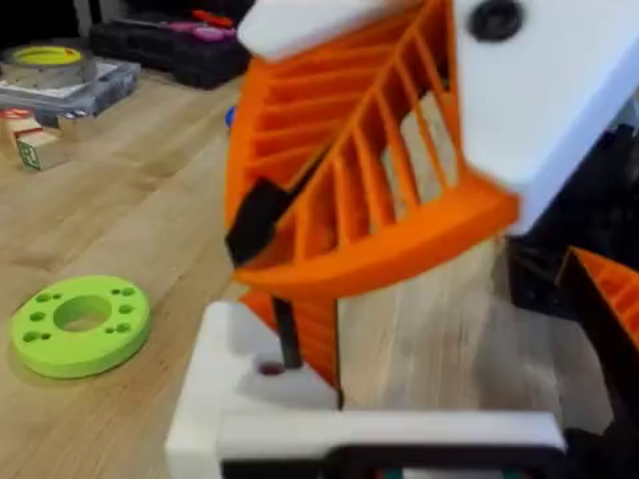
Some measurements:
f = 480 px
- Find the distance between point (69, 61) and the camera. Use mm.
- About 672 mm.
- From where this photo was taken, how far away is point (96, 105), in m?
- About 0.665 m.
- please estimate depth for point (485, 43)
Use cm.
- About 10.5 cm.
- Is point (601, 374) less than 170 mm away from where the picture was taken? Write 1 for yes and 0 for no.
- 0
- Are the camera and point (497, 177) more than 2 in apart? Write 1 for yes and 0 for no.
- 1
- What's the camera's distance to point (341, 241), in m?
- About 0.116 m.
